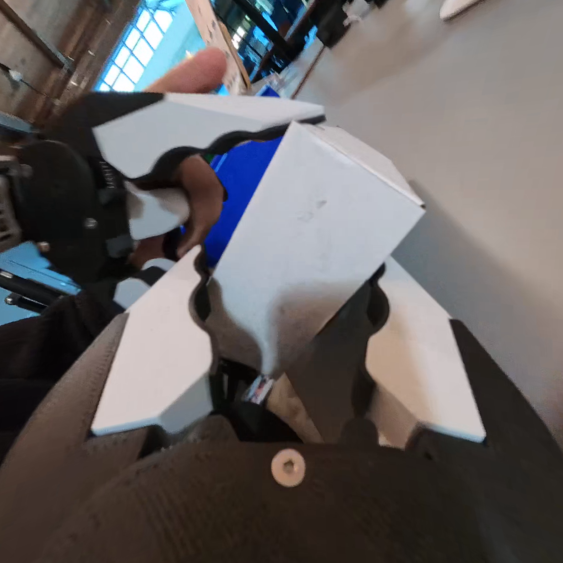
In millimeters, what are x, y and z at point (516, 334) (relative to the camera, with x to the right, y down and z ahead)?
(99, 22, 117)

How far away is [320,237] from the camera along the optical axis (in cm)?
10.0

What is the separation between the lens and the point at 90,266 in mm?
158

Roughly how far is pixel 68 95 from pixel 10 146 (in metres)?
1.26

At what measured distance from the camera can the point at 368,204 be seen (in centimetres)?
9.1

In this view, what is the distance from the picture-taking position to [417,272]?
173mm

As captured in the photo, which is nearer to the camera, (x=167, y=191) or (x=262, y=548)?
(x=262, y=548)

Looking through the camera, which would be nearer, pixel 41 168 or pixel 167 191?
pixel 41 168

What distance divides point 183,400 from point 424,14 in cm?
48.7

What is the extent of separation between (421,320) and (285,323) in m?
0.05

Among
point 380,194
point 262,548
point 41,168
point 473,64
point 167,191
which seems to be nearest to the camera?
point 262,548

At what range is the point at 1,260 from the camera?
3.37 metres

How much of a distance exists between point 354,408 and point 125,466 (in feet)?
0.41

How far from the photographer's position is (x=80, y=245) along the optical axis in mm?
154

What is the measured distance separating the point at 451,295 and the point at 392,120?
0.714ft

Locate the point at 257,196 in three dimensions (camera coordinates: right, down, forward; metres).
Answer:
(-0.008, -0.030, 0.099)

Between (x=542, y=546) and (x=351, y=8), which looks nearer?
(x=542, y=546)

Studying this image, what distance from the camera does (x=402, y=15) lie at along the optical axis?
391 millimetres

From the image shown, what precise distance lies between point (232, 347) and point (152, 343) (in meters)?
0.06

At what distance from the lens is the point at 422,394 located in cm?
6.6

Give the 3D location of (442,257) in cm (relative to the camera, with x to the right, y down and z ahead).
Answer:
(9.4, -1.4, 16.3)

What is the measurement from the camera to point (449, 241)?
0.16 meters

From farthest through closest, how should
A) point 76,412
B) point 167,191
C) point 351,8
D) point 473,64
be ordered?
point 351,8 → point 473,64 → point 167,191 → point 76,412
